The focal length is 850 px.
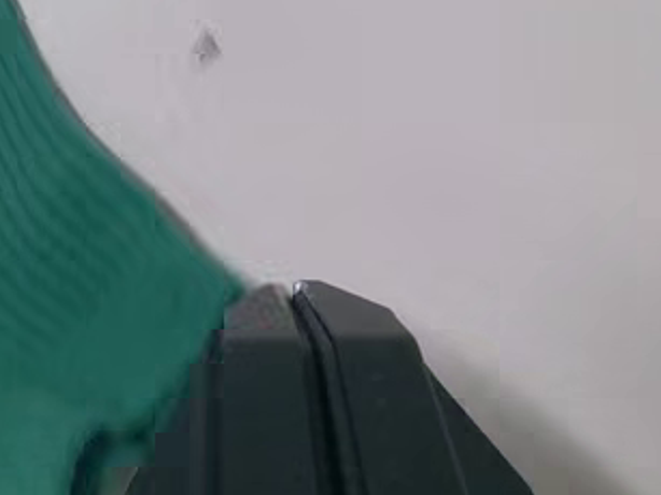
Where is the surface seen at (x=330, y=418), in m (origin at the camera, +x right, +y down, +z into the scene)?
(0.000, 0.014, 0.069)

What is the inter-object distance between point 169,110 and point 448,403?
9.9 cm

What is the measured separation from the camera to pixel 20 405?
0.13 m

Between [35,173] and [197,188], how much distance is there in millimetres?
31

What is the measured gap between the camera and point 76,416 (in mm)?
127

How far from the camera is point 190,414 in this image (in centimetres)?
6.9

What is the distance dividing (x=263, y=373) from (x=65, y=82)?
0.11m

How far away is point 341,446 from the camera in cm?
6.6

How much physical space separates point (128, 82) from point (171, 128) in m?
0.02

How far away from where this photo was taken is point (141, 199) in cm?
14.3

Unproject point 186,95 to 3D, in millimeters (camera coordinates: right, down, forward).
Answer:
(-27, -28, 156)

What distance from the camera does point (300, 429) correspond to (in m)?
0.07

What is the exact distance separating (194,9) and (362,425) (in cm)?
11.8

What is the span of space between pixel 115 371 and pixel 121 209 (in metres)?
0.03

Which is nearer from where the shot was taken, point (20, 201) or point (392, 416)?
point (392, 416)

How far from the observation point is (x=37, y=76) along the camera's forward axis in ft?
0.54

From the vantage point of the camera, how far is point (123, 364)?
0.13 metres

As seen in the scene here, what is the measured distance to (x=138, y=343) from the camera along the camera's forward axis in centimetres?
12.9

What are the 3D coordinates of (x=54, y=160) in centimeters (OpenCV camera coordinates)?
(-5.1, -1.6, 14.9)

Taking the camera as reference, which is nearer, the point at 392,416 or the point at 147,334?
the point at 392,416
